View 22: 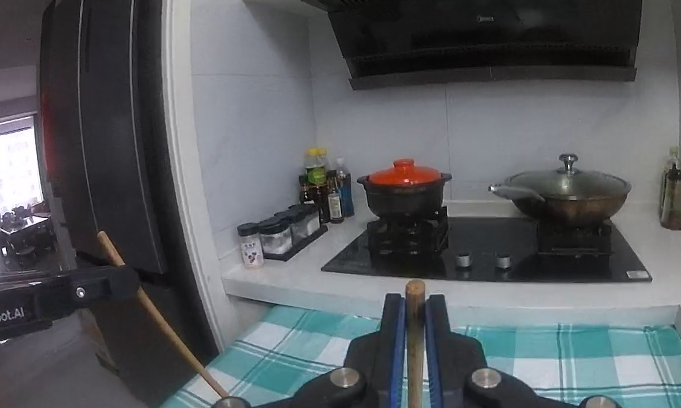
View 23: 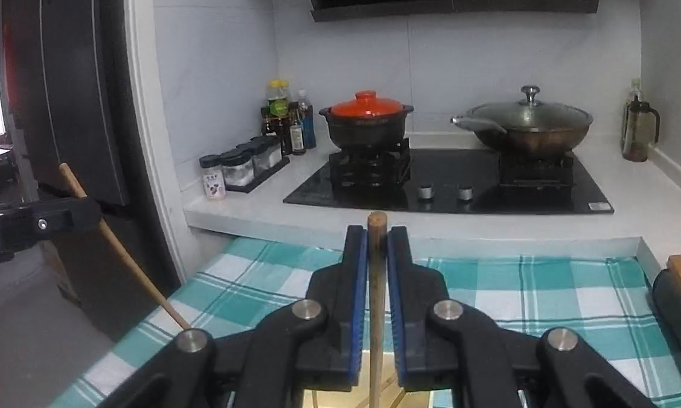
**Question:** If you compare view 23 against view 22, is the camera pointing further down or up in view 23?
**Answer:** down

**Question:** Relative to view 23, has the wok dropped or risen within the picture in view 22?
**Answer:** dropped

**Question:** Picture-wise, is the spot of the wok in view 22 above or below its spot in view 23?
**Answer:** below

